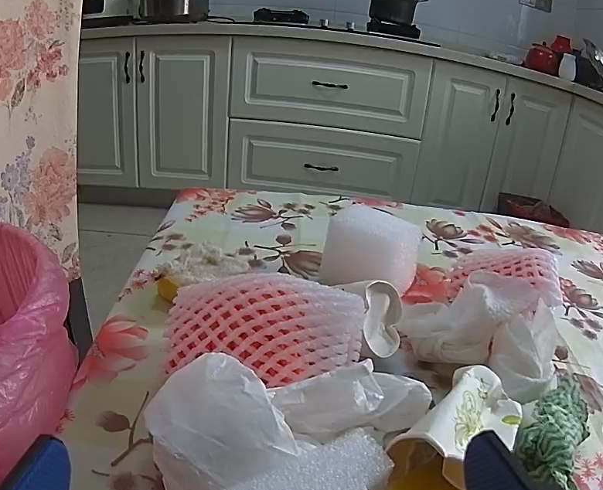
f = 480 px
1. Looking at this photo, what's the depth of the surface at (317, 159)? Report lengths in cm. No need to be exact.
About 183 cm.
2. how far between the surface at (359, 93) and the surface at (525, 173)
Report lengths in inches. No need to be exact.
About 29 in.
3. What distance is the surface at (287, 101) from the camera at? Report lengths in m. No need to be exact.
About 1.74 m.
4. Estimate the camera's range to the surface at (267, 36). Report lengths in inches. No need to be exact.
About 64 in.
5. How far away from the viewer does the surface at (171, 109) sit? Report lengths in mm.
About 1774 mm.
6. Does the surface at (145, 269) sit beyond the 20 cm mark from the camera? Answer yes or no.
Yes.
